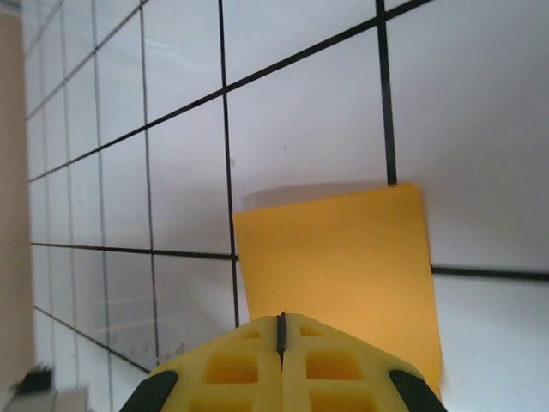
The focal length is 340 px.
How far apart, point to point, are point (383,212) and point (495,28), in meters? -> roughly 0.072m
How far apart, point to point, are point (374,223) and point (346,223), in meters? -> roughly 0.013m
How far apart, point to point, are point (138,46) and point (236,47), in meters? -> roughly 0.128m
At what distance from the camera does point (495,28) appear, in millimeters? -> Close to 109mm.
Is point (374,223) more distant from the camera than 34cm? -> no
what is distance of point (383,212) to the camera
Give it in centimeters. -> It's about 13.7cm away.
